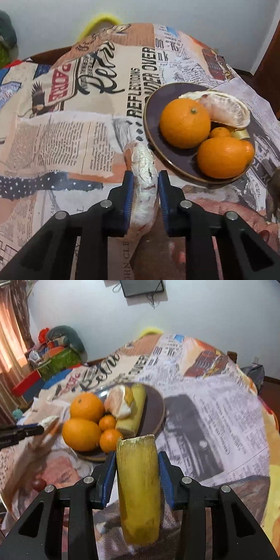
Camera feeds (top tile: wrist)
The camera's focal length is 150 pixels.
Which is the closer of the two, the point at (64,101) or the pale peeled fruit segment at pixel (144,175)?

pale peeled fruit segment at pixel (144,175)

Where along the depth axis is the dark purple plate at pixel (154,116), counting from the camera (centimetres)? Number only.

21.0

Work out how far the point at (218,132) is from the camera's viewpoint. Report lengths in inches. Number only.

7.5

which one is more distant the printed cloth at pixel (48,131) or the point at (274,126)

point at (274,126)

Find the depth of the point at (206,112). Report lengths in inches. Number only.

7.0

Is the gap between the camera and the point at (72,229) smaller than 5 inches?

Yep

